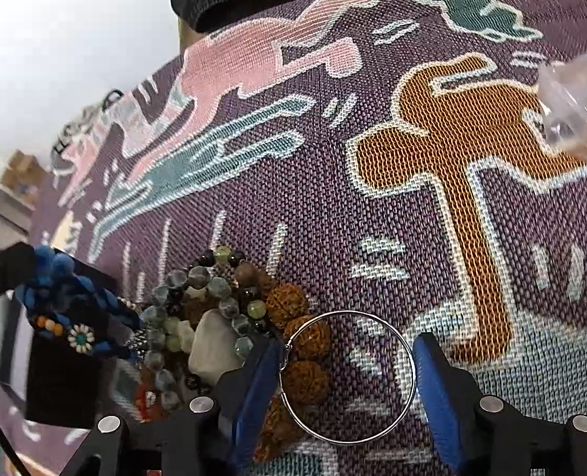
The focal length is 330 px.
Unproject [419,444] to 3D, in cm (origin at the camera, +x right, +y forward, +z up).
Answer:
(4.5, 9.8, -7.8)

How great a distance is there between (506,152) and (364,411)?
0.458ft

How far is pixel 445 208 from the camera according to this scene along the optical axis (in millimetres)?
137

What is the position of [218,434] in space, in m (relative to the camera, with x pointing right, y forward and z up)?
(-0.021, 0.070, -0.049)

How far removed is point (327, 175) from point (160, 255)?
12.3 cm

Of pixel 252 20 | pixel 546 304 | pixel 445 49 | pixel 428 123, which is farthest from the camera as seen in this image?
pixel 252 20

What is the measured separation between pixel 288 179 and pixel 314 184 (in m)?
0.018

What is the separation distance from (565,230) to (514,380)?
2.77 inches

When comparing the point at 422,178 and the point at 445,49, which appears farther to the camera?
the point at 445,49

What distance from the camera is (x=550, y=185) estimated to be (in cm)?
11.7

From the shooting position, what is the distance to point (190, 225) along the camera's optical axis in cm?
21.0

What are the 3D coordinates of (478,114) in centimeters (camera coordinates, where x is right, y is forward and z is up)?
(10.0, 15.2, 7.2)

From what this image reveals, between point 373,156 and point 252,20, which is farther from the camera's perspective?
point 252,20

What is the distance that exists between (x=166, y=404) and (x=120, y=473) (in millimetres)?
75

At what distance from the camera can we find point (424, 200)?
144mm

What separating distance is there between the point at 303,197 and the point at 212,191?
72 millimetres

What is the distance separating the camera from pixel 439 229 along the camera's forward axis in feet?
0.441

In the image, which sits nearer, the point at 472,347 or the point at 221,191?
the point at 472,347

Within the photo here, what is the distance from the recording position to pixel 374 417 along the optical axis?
0.111 meters

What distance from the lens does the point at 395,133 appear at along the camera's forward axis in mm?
170

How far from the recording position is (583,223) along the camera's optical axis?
103 millimetres

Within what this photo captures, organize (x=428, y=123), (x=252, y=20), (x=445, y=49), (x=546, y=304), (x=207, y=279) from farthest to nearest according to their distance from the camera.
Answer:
(x=252, y=20) → (x=445, y=49) → (x=428, y=123) → (x=207, y=279) → (x=546, y=304)

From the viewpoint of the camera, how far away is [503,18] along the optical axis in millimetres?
180
